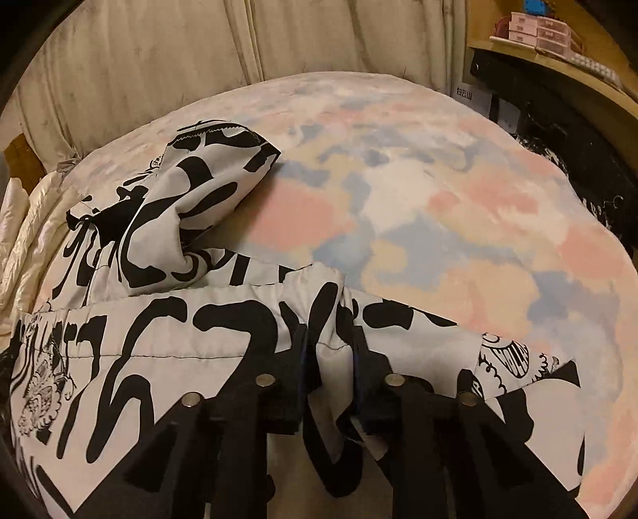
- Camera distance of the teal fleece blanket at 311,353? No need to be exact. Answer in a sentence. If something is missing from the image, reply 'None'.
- None
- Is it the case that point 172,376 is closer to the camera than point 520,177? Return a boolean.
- true
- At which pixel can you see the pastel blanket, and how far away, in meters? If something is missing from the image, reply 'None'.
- 438,223, 0.19 m
